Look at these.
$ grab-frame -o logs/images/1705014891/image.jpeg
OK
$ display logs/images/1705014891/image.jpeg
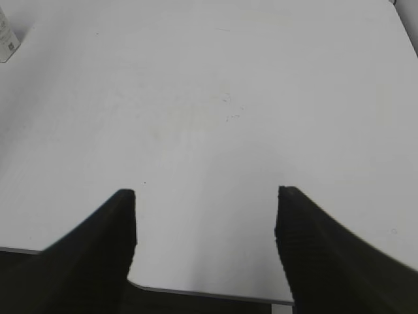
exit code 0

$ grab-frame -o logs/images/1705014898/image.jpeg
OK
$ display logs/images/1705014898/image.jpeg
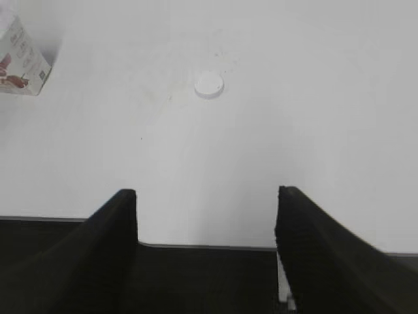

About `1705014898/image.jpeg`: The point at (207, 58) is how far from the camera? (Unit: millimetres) 458
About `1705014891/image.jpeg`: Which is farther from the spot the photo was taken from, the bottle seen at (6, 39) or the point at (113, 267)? bottle seen at (6, 39)
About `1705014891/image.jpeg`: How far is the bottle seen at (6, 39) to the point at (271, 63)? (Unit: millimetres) 427
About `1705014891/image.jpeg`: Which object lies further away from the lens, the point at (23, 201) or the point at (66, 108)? point at (66, 108)
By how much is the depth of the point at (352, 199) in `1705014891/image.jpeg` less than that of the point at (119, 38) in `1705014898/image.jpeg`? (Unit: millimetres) 102
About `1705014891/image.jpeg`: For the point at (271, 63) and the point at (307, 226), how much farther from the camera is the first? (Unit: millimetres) 437
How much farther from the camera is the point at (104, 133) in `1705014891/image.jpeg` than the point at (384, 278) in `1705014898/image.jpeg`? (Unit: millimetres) 371
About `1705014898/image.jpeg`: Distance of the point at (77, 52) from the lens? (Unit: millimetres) 473
